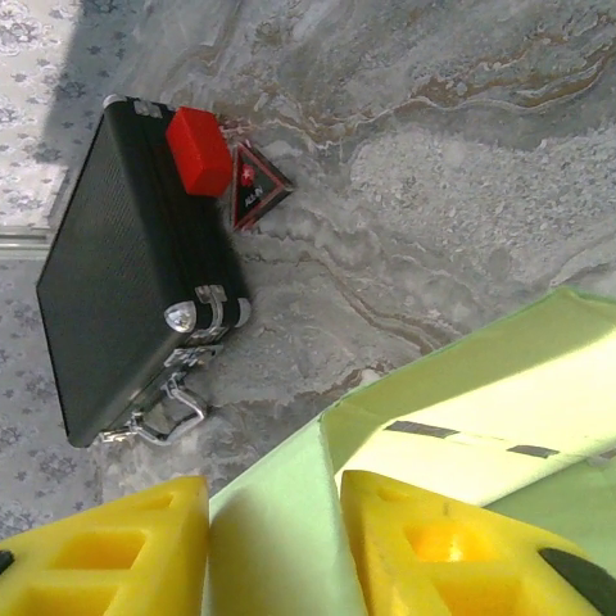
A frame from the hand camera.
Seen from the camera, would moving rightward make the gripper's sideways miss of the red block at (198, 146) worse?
yes
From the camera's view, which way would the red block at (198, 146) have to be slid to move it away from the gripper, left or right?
left
